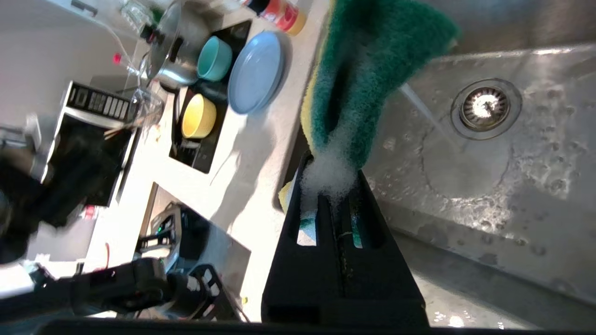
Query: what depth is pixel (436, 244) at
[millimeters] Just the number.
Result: 560
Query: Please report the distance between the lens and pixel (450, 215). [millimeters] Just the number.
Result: 550
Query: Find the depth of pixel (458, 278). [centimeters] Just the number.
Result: 38
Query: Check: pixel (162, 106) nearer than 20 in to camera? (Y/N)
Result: N
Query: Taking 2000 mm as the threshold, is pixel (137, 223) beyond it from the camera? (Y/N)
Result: N
